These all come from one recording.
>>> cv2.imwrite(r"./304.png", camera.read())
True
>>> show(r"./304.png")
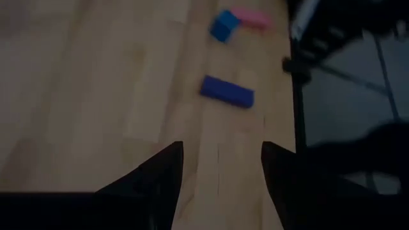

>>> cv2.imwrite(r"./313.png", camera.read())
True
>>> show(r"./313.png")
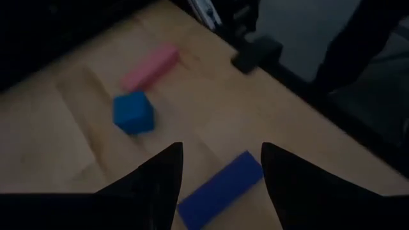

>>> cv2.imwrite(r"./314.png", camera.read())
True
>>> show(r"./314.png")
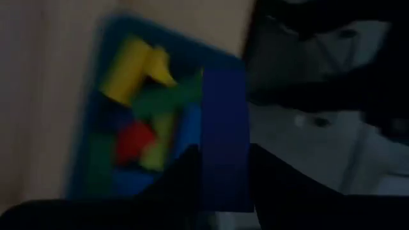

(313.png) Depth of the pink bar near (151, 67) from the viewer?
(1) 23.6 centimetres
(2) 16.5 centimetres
1
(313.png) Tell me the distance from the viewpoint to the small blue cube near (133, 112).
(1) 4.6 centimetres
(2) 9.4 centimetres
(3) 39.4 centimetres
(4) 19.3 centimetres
4
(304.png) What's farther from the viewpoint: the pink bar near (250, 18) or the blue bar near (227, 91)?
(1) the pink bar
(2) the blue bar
1
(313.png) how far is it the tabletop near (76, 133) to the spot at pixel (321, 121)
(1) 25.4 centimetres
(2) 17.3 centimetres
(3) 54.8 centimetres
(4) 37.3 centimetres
1
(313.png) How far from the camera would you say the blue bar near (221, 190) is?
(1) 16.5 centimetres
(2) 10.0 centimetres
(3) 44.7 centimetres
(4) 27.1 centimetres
1
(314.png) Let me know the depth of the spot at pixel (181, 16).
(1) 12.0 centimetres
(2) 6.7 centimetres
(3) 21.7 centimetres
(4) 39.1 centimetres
3
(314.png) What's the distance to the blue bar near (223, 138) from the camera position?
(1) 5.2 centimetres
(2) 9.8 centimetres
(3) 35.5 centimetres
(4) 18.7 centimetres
2
